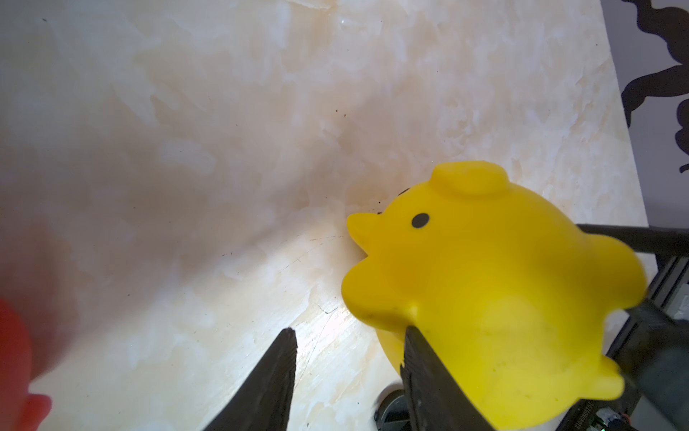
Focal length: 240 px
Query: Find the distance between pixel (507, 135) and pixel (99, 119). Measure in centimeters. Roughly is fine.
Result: Best guess: 29 cm.
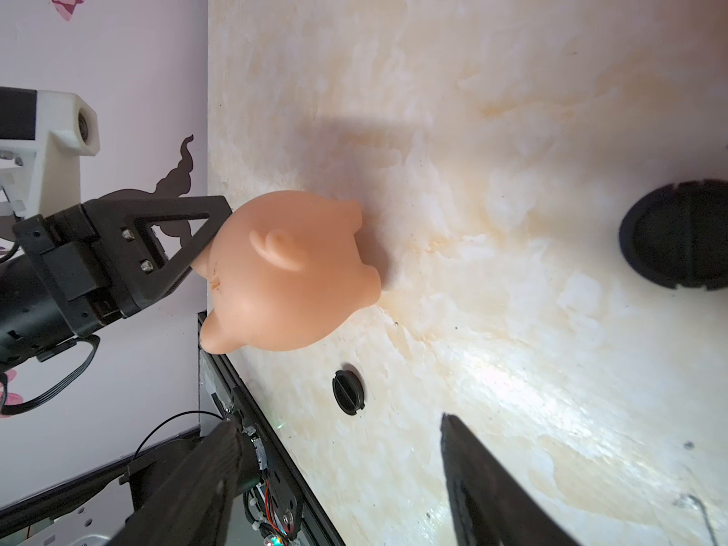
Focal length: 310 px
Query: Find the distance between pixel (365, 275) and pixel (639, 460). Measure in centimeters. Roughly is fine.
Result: Best guess: 15 cm.
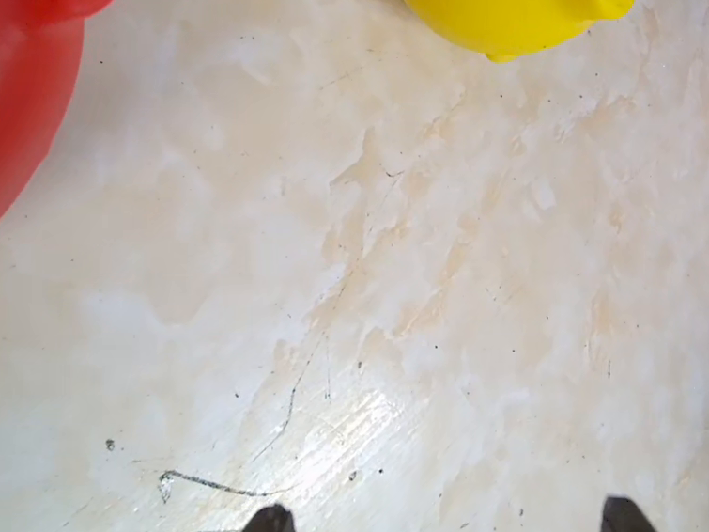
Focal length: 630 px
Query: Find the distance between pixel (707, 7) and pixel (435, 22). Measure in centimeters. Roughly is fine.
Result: Best guess: 27 cm.
